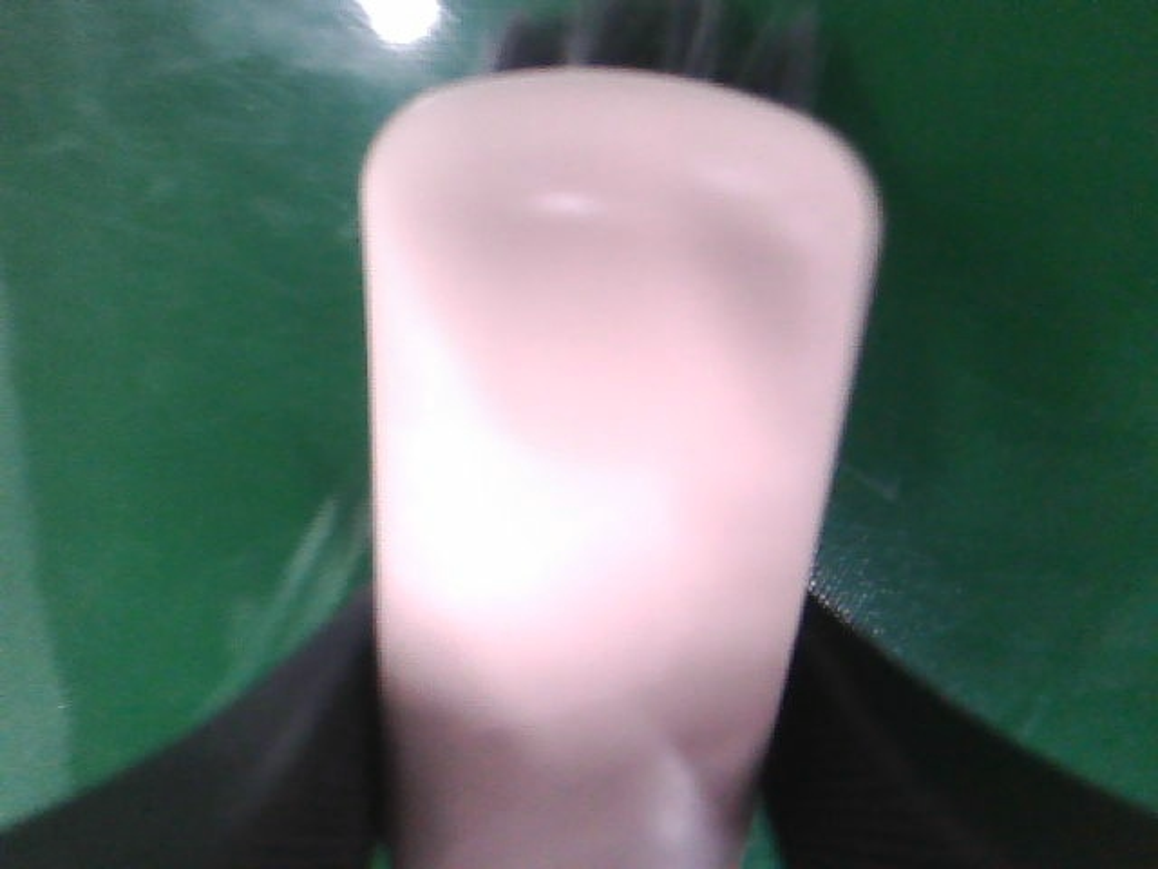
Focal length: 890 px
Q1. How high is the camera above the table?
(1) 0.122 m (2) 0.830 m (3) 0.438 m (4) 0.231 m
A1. (1) 0.122 m

